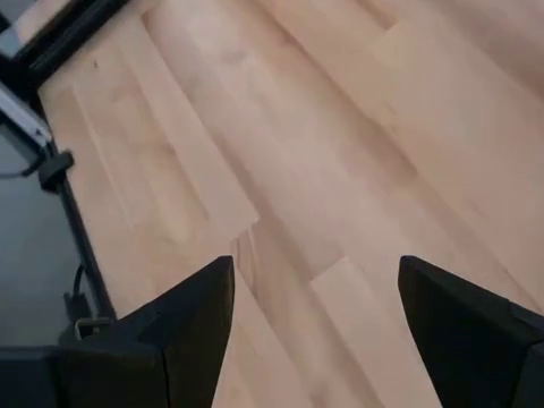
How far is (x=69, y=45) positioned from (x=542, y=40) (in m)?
0.598

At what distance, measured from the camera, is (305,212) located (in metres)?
0.345

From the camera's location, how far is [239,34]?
0.439 meters

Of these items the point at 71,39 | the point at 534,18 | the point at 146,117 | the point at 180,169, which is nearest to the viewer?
the point at 534,18

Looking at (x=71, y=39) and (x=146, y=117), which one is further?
(x=71, y=39)

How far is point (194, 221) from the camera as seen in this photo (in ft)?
1.294

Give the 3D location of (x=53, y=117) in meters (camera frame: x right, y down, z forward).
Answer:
(-0.315, -0.125, 0.545)

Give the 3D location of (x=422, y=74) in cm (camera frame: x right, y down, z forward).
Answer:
(13.9, -12.0, 33.4)

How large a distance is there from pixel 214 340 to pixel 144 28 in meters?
0.536

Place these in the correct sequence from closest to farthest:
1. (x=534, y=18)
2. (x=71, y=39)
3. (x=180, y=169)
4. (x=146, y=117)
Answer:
1. (x=534, y=18)
2. (x=180, y=169)
3. (x=146, y=117)
4. (x=71, y=39)

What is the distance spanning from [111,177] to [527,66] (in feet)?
1.483

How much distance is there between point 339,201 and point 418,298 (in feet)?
0.806

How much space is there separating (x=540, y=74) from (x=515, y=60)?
23 millimetres

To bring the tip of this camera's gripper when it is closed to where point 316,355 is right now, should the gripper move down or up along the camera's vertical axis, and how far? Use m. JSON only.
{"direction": "down", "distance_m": 0.108}

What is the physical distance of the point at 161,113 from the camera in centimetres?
45.7

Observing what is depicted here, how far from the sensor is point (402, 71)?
34.2 centimetres

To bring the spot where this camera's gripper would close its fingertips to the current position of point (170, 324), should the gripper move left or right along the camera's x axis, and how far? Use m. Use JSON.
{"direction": "left", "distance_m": 0.033}

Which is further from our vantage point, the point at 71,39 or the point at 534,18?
the point at 71,39

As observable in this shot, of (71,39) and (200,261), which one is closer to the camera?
(200,261)

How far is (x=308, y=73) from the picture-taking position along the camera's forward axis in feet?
1.264

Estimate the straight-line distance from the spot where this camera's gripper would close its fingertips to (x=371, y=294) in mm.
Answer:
213

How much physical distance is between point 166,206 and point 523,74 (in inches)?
14.41

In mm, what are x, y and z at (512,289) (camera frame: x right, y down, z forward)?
(178, 63, 262)

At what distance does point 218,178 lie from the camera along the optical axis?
1.302 ft

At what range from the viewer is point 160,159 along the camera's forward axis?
1.437ft

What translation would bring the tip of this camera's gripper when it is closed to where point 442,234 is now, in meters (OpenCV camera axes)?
(0.123, 0.005, 0.183)

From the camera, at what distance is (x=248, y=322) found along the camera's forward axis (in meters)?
0.339
